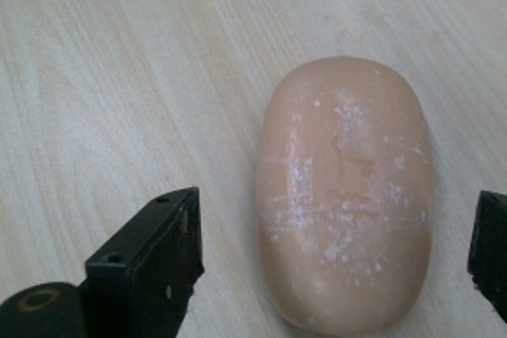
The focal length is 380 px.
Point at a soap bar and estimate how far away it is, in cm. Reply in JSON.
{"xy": [343, 177], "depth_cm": 11.7}
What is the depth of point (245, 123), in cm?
14.5
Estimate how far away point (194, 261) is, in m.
0.09
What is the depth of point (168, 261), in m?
0.08
